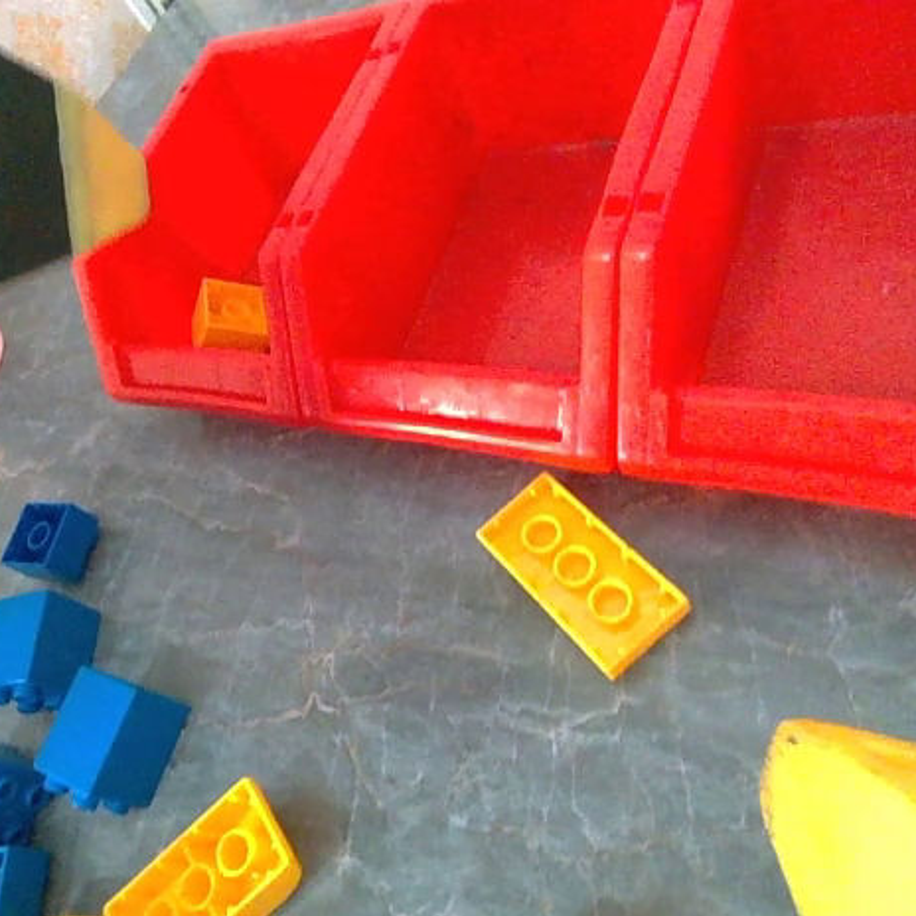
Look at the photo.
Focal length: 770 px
Question: If the image is rotated 180 degrees, which side of the yellow lego @ column 595, row 587 does the yellow brick @ column 231, row 316 end up on: left or right?
Answer: right

Question: If the photo were rotated 360 degrees, which side would the yellow brick @ column 231, row 316 end up on, right or left?
Answer: left

Question: Would it be correct to say the yellow lego @ column 595, row 587 sits farther from the lens than the yellow brick @ column 231, row 316?
Answer: no

